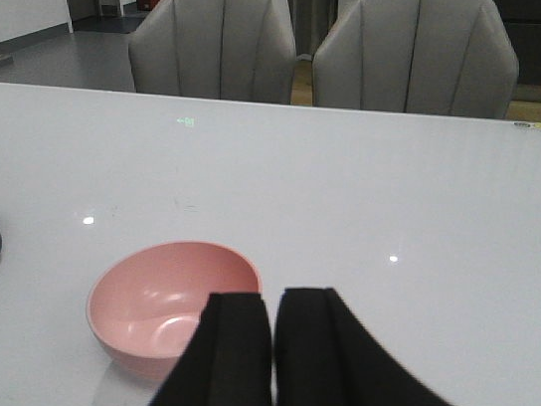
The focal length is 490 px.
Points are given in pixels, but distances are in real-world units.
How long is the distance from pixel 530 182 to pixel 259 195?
35.5cm

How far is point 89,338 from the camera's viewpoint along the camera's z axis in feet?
1.37

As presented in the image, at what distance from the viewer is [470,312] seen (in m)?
0.44

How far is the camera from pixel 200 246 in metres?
0.44

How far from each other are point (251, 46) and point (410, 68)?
1.385ft

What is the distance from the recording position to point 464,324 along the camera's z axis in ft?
1.42

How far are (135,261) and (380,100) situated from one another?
991 millimetres

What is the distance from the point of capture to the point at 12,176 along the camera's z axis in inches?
26.47

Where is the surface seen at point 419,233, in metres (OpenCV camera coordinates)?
(0.166, 0.034, 0.553)

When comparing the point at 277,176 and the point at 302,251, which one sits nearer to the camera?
the point at 302,251

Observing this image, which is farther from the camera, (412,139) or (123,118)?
(123,118)

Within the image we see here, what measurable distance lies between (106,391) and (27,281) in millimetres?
172

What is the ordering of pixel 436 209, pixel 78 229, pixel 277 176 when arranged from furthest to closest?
pixel 277 176, pixel 436 209, pixel 78 229

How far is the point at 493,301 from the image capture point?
0.46 metres

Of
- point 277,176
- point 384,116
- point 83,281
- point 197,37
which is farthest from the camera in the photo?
point 197,37

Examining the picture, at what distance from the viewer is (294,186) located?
2.122 feet

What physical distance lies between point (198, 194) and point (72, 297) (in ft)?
0.71

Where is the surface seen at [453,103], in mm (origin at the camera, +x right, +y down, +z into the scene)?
(444, -240, 1199)

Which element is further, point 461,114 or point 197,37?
point 197,37

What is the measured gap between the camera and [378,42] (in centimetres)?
122.9

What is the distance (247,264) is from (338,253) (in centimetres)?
14.3

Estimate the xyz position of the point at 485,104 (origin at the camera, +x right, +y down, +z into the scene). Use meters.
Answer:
(0.490, -0.223, 1.129)

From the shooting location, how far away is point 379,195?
0.62m
